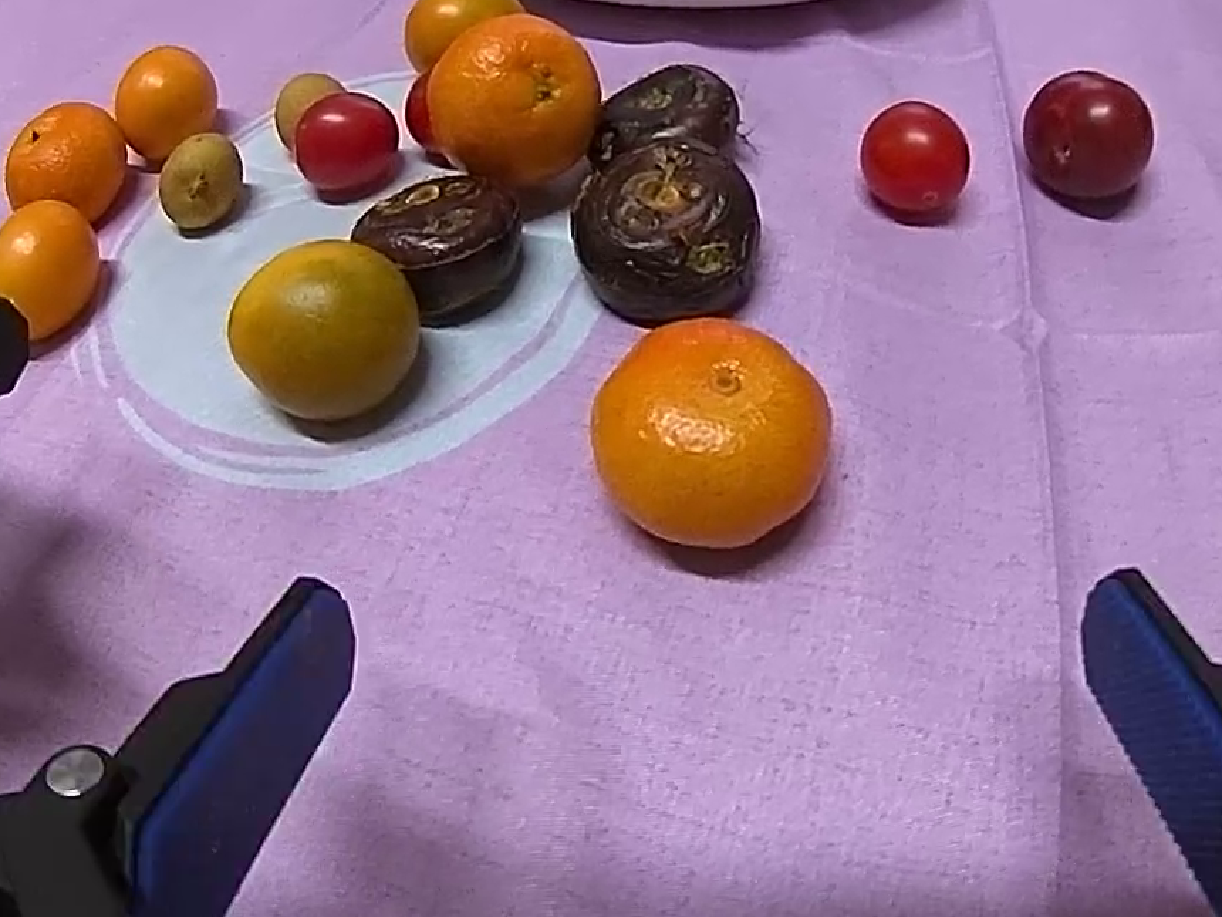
the red tomato at pixel [912, 151] width: 3 cm
